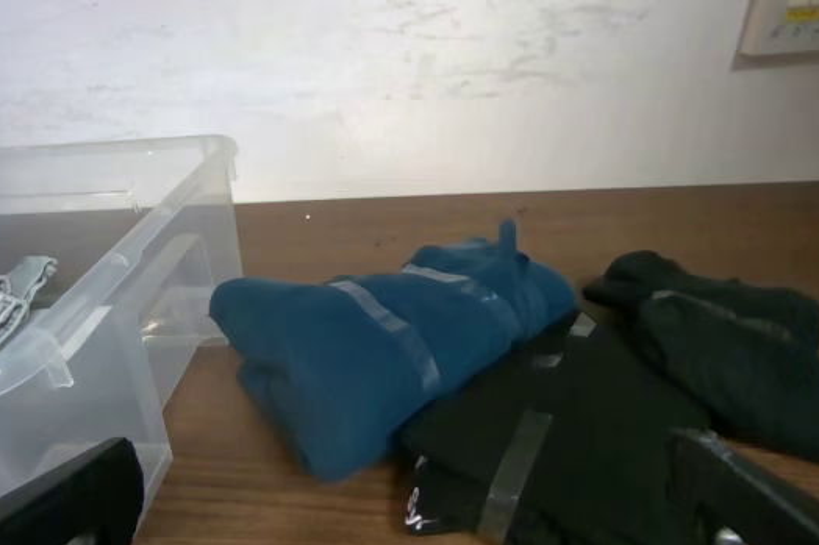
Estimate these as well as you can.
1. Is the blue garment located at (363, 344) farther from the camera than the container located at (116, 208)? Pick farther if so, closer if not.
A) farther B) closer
B
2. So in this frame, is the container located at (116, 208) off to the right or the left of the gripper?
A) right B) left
B
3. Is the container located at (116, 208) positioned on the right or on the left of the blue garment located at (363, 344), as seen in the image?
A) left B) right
A
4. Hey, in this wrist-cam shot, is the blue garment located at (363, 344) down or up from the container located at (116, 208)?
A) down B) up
A
